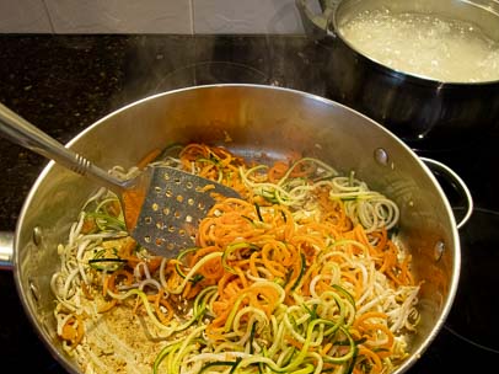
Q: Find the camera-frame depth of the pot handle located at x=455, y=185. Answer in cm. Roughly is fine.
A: 42 cm
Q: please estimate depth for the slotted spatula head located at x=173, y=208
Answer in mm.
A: 420 mm
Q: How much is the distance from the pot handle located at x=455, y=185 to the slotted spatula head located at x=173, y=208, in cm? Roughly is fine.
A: 19 cm
